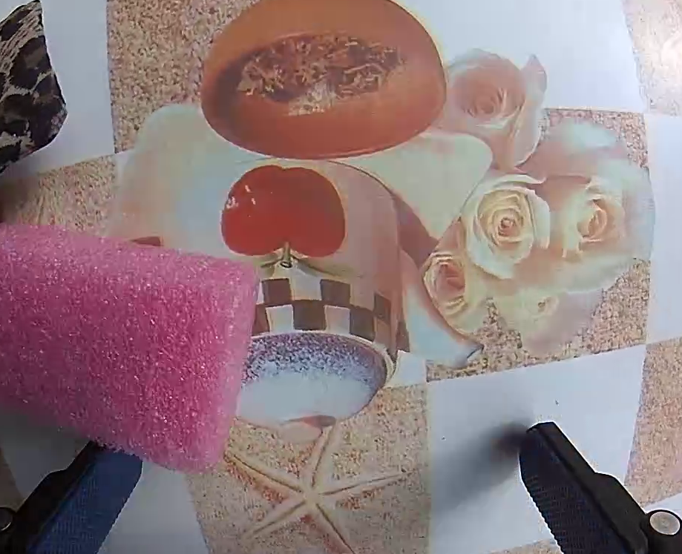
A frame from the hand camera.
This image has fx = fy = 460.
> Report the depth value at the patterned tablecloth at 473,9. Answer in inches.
The patterned tablecloth at 473,9 sits about 3.5 in away.
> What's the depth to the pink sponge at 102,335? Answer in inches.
Estimated at 2.9 in.
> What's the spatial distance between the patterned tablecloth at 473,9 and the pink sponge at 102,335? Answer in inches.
4.1 in
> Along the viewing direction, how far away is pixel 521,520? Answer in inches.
4.6 in from the camera.
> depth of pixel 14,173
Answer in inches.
The depth is 3.7 in.
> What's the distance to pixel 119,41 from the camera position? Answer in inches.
Pixel 119,41 sits about 3.5 in away.
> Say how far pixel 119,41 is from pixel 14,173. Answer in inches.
Roughly 1.7 in.
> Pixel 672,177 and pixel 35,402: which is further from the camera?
Pixel 672,177 is deeper.
